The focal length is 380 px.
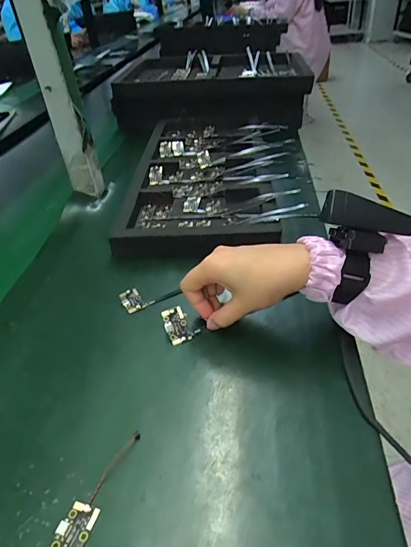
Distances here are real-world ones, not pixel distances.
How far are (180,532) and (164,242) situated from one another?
0.31 metres

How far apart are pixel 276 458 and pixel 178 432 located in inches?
3.11

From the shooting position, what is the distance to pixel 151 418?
31.8cm

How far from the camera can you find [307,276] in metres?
0.32

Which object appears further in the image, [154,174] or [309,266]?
[154,174]

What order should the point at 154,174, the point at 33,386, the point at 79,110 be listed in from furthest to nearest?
the point at 154,174
the point at 79,110
the point at 33,386

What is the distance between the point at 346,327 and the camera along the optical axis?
1.134 feet

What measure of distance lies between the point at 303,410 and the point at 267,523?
3.58 inches

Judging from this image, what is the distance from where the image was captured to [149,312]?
41.7 cm

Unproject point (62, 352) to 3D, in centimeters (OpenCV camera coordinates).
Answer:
(-14.3, 7.9, 37.8)

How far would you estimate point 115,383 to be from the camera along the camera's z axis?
34.9cm

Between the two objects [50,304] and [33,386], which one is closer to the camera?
[33,386]

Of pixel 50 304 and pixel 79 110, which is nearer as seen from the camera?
pixel 50 304

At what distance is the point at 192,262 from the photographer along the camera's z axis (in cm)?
48.3

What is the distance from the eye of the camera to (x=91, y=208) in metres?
0.60

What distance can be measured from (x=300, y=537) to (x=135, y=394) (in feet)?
0.55

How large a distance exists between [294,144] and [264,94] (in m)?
0.20

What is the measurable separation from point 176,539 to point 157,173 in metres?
0.53

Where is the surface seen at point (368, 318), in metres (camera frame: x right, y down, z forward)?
(0.147, 0.040, 0.343)

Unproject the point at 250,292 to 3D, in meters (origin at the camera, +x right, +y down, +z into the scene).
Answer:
(0.040, 0.017, 0.340)

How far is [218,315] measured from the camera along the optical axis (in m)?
0.37

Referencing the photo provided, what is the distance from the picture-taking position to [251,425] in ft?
1.01

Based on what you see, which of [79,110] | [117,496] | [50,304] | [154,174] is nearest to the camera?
[117,496]
